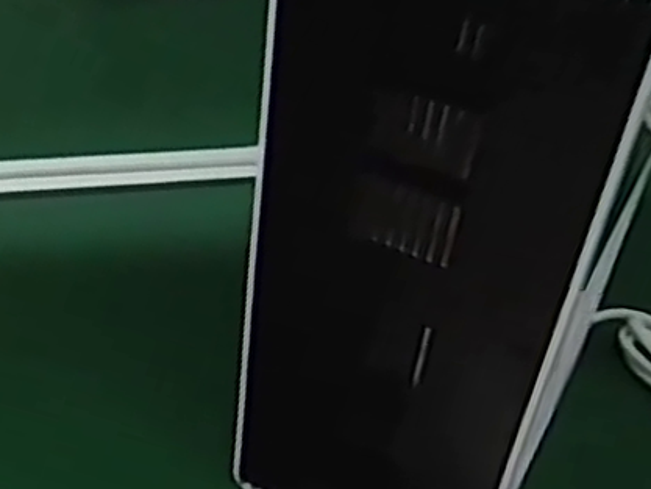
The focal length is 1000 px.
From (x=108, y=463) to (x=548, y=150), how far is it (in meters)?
0.35

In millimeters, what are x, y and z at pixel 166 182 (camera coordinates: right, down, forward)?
(-121, -47, 749)

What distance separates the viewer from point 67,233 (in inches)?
27.12

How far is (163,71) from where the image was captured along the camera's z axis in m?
1.05

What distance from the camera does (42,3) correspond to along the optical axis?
107.6 cm

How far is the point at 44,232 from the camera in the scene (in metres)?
0.69

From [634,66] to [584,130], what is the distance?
3.0cm

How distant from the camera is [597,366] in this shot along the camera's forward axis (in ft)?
2.17

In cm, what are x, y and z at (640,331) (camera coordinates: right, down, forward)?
(20.3, 5.7, 68.7)

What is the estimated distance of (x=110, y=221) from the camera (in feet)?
2.31

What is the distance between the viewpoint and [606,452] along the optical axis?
2.029 ft

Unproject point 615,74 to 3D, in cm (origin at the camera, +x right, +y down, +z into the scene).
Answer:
(9.4, -5.6, 34.4)

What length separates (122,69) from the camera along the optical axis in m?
1.06

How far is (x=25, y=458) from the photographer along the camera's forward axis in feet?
2.00
